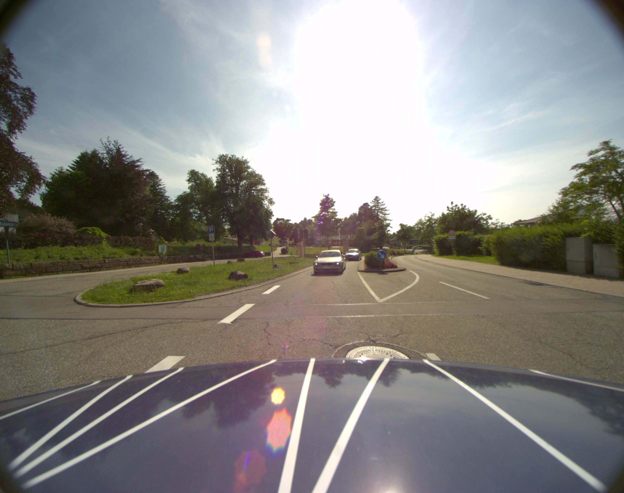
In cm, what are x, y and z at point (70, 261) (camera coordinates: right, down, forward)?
(-1587, 84, 1434)

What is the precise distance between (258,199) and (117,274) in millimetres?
31301

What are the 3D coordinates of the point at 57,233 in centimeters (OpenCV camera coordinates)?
(-3008, -180, 2576)

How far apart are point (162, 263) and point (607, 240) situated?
31271 mm

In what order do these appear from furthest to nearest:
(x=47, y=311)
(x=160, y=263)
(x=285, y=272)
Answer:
(x=160, y=263), (x=285, y=272), (x=47, y=311)

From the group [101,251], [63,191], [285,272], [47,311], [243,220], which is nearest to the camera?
[47,311]

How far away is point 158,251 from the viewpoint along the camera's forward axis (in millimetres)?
24044

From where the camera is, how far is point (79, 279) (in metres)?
12.0

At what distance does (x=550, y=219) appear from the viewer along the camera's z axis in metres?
19.4

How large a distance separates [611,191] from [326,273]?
12288mm

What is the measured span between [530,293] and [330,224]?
95.9 ft

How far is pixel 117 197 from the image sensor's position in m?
50.6

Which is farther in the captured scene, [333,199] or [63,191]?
[63,191]

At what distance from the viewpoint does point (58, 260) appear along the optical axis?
14.3m

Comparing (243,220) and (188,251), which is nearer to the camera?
(188,251)

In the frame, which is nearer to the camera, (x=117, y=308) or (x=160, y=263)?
(x=117, y=308)

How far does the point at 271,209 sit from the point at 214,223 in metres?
13.7

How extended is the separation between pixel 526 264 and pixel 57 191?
78799 millimetres

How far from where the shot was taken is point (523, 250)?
11536 millimetres

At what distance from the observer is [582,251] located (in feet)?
28.9

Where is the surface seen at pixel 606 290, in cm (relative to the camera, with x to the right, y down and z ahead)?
(915, 131, 685)

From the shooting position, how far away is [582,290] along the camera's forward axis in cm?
709

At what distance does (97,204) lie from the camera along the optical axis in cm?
4396
